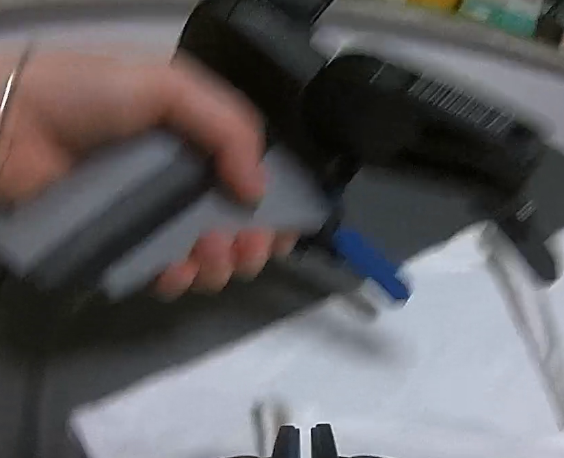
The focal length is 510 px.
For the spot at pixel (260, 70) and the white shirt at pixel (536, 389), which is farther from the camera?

white shirt at pixel (536, 389)

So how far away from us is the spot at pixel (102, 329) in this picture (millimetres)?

282

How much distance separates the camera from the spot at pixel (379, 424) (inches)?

10.1

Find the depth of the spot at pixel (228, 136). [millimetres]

173

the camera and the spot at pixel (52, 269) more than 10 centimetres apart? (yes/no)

yes

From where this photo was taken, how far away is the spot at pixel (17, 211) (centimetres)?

16.1

